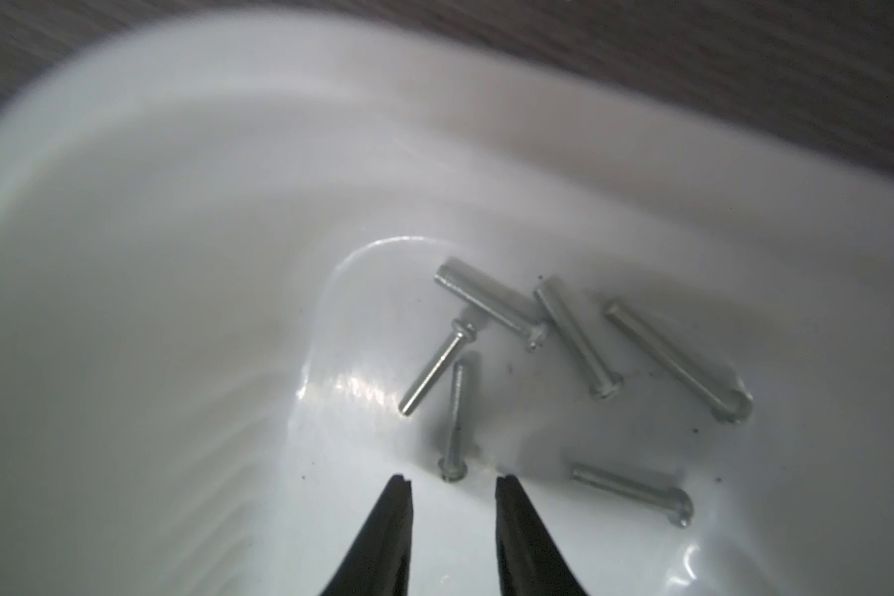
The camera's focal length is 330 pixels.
The approach-axis offset between the TCP and the screw at (465, 334) is 18mm.
In the plane at right angles to the fingers, the tool must move to align with the screw at (465, 334) by 0mm right and 38mm up.
